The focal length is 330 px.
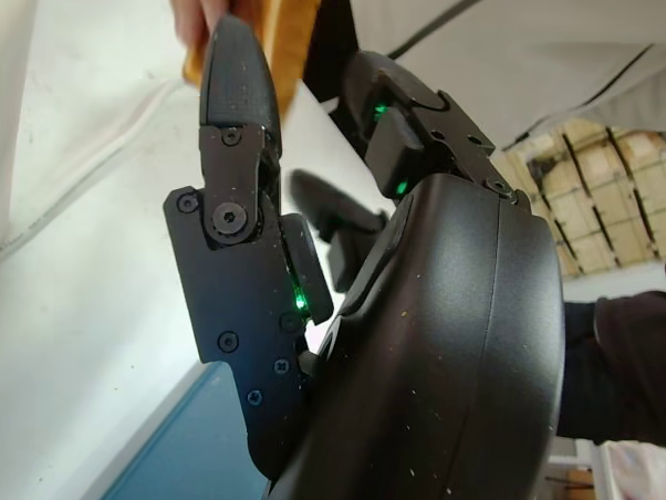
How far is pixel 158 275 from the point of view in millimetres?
210

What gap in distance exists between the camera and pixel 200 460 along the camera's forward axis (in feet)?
0.626

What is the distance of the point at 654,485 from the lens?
3.606ft

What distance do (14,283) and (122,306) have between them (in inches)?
1.97

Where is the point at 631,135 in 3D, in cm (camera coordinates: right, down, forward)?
(193.6, -74.4, 216.0)

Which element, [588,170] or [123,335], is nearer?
[123,335]

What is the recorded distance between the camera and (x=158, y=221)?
0.727 ft

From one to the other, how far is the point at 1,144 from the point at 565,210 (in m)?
3.022

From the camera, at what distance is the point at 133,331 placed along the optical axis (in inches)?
7.49

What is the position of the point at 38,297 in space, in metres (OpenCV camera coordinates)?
(-0.151, 0.024, 0.165)

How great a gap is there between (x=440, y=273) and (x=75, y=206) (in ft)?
0.705

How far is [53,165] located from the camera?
0.189 meters

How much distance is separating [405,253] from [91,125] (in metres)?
0.239

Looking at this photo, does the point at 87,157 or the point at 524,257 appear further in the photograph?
the point at 87,157

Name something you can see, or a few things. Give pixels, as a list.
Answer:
- toast [280,23]

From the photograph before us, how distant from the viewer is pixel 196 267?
0.070 m

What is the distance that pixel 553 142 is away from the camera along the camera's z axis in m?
2.456

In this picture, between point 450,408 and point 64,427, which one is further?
point 64,427
